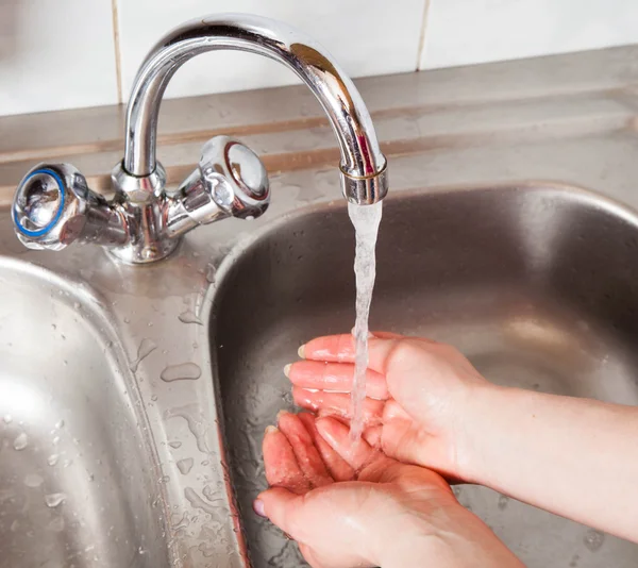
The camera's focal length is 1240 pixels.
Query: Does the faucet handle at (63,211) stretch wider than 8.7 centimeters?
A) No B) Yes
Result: A) No
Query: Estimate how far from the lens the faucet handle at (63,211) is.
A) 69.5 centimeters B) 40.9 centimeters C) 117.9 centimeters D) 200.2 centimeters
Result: A) 69.5 centimeters
